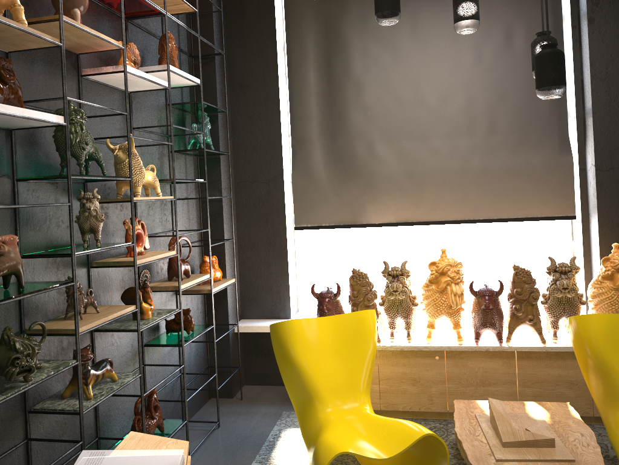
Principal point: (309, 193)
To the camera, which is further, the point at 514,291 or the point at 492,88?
the point at 492,88

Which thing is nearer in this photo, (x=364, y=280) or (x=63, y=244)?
(x=63, y=244)

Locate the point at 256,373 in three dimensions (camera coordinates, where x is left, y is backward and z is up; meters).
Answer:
(0.45, -4.54, -1.52)

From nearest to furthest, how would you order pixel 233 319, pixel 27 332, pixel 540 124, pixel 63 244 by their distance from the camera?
pixel 27 332
pixel 63 244
pixel 540 124
pixel 233 319

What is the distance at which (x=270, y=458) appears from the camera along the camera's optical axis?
3242mm

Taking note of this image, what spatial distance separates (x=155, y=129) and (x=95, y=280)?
1.17 m

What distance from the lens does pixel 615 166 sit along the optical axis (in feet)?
12.4

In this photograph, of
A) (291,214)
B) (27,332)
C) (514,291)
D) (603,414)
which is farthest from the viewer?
(291,214)

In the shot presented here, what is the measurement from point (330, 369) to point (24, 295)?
1701 millimetres

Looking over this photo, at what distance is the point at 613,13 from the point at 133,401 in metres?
4.08

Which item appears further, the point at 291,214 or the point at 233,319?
the point at 291,214

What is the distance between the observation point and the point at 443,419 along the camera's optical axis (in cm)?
366

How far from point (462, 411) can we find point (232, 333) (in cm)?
196

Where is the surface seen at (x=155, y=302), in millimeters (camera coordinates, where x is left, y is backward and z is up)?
(1006, -3482, -707)

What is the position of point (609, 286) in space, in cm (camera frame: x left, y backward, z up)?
(-187, -335, -58)

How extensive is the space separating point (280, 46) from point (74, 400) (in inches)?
126

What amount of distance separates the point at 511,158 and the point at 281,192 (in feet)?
6.02

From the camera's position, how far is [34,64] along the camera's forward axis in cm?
248

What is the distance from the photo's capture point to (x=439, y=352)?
3.63 metres

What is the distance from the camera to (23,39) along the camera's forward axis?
2153 millimetres

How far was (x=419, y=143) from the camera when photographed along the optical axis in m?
4.25

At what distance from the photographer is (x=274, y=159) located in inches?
177

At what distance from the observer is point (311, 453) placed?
2711mm
